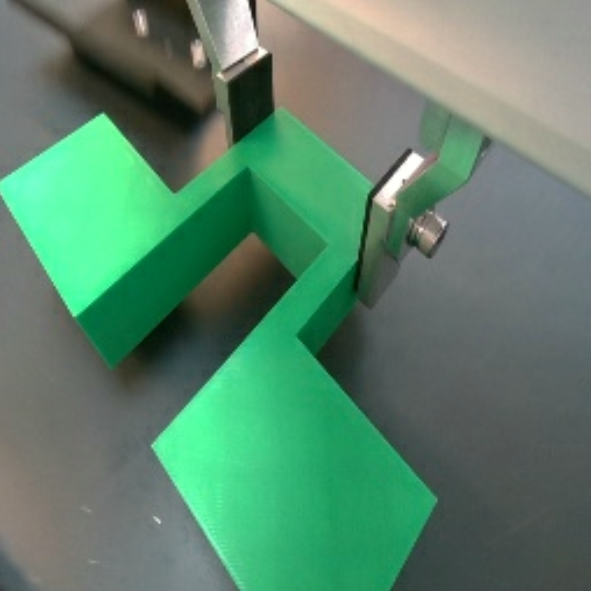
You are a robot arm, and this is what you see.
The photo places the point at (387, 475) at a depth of 10.3 cm.
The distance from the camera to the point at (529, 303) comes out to 16.9 cm.
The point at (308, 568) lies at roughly 9.5 cm from the camera.
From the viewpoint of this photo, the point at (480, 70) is 6.1 cm away.
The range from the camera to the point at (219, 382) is 11.3 cm.
